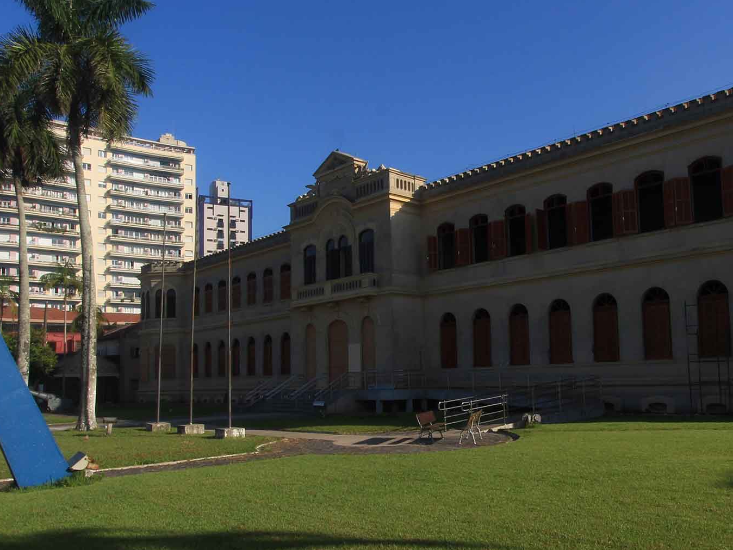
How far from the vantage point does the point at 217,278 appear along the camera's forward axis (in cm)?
4808

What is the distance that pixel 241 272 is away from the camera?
1797 inches

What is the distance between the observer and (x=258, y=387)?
135 feet

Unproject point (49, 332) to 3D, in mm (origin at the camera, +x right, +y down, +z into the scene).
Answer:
(-30643, 5856, 76312)

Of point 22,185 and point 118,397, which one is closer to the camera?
point 22,185

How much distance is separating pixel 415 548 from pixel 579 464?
561 cm

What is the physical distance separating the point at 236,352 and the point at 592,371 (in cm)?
2605

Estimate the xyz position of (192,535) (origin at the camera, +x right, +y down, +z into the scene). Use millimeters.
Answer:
(-1610, 2440, 6997)

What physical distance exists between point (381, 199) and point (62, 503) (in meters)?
23.6

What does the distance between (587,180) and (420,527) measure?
2129 centimetres

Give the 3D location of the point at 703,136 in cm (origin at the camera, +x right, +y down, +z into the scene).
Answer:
(1055, -433, 2262)

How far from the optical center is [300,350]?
121 feet

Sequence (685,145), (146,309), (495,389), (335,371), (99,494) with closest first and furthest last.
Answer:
(99,494), (685,145), (495,389), (335,371), (146,309)

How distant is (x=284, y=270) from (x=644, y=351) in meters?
23.1

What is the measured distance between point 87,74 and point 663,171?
1875cm

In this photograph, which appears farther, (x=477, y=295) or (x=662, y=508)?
(x=477, y=295)

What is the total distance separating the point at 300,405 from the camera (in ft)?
110

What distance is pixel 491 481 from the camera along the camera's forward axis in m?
9.55

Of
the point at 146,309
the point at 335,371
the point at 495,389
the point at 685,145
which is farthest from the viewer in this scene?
the point at 146,309

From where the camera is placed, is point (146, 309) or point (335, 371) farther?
point (146, 309)

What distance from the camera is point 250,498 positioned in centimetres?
911

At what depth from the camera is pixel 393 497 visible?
856cm

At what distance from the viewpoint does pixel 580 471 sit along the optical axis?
32.9 feet
